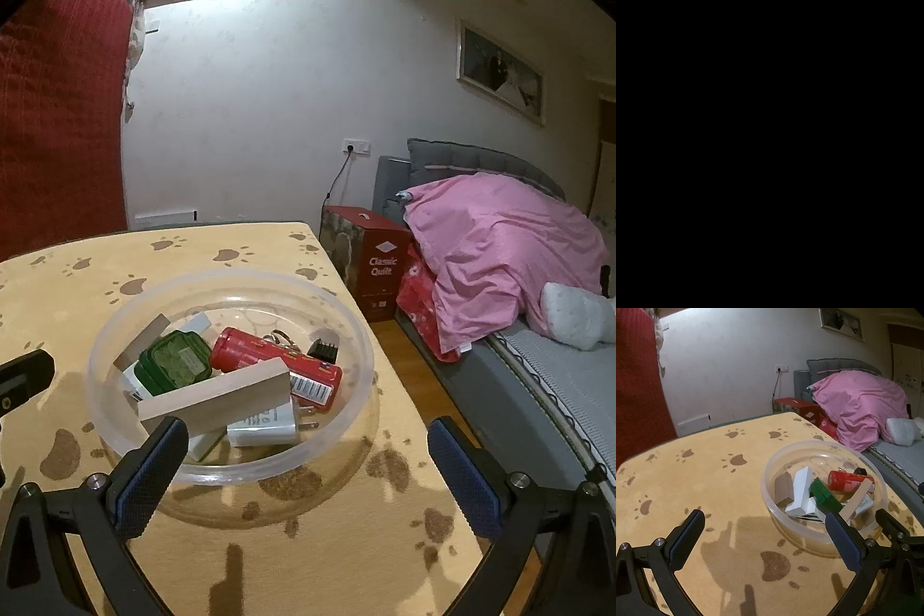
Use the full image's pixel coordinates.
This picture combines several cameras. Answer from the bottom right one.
Q1. Is the tabletop at (693, 488) in front of point (772, 359), as seen from the camera?
A1. yes

Q2. What's the camera's distance to point (833, 388)?
A2. about 126 cm

Q3. Measure the straight-line distance from the tabletop at (693, 488) to point (810, 395).
A3. about 161 cm

Q4. If I'm looking through this camera, how far away is point (831, 443)?
A4. about 31 cm

Q5. What's the range from the camera to point (730, 447)?
A5. about 37 cm

